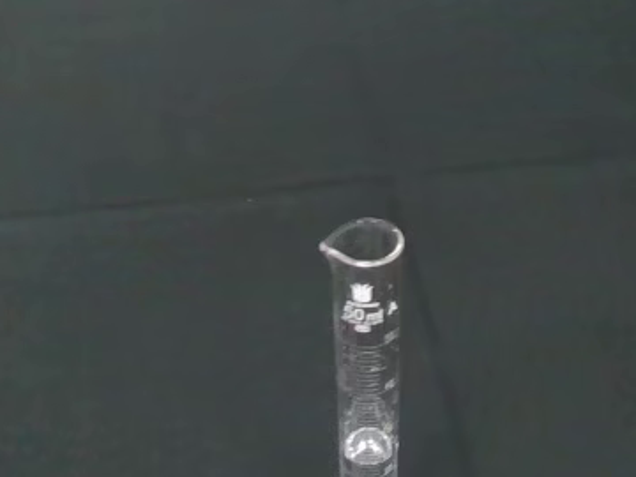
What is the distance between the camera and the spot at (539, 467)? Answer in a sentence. Measured from the camera, the spot at (539, 467) is 56.5cm away.
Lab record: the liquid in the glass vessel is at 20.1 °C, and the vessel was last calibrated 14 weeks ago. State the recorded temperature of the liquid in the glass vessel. 20.1 °C
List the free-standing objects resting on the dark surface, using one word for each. cylinder
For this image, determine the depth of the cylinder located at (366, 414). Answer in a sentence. The z-distance from the camera to the cylinder located at (366, 414) is 45.2cm.
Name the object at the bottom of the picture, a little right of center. a glass graduated cylinder
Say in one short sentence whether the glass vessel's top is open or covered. The top of the glass vessel is open.
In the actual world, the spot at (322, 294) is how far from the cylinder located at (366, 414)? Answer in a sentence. The Euclidean distance from the spot at (322, 294) to the cylinder located at (366, 414) measures 22.4cm.
